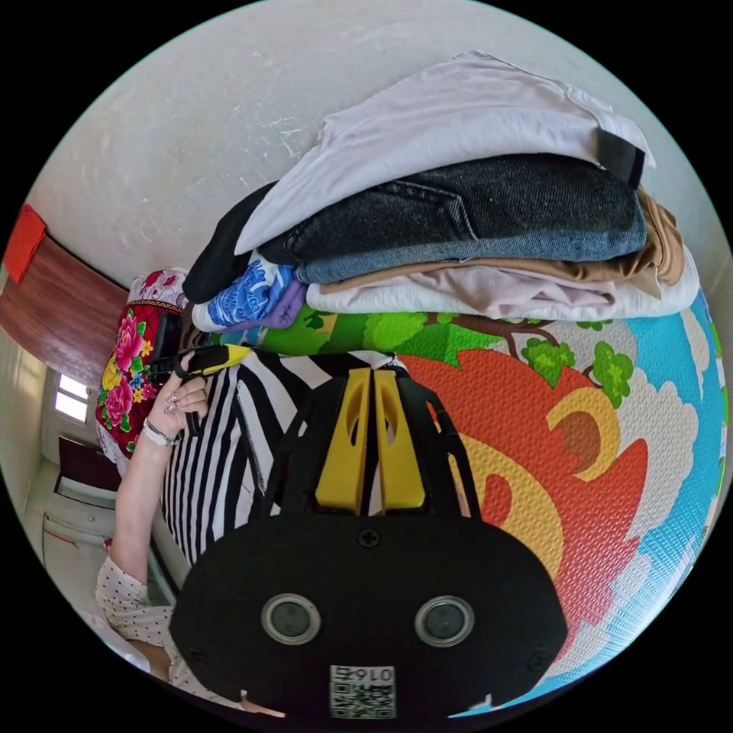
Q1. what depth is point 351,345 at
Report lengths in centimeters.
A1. 33.5 cm

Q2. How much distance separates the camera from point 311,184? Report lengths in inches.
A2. 7.1 in

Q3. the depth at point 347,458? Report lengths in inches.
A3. 2.8 in

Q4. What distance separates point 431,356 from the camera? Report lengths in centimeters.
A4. 26.2 cm

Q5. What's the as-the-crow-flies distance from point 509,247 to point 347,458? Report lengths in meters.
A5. 0.211 m

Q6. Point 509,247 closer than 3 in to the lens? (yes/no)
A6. No

